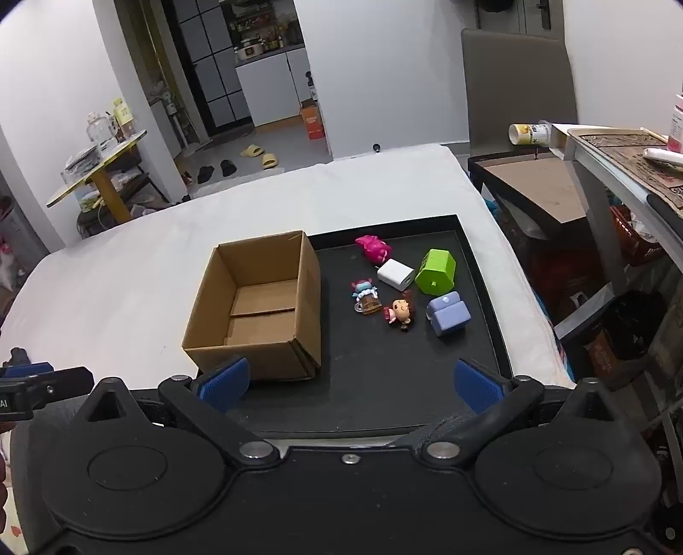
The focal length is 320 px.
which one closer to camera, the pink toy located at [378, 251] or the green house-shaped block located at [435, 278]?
The green house-shaped block.
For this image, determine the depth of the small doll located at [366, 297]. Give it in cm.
46.1 centimeters.
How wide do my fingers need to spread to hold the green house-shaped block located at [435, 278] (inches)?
2.0 inches.
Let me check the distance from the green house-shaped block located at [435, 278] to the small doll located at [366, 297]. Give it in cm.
10.2 centimeters.
